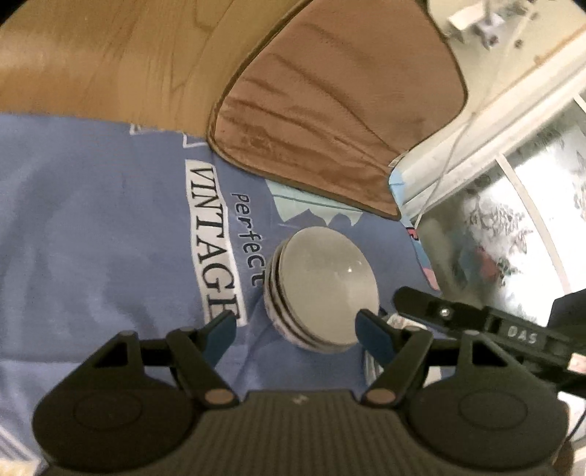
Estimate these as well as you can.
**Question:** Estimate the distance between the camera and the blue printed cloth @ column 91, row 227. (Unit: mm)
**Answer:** 152 mm

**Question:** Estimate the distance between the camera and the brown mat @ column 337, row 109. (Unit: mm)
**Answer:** 350 mm

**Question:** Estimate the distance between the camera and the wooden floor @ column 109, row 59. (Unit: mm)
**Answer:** 182 mm

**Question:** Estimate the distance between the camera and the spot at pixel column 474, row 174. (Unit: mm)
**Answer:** 502 mm

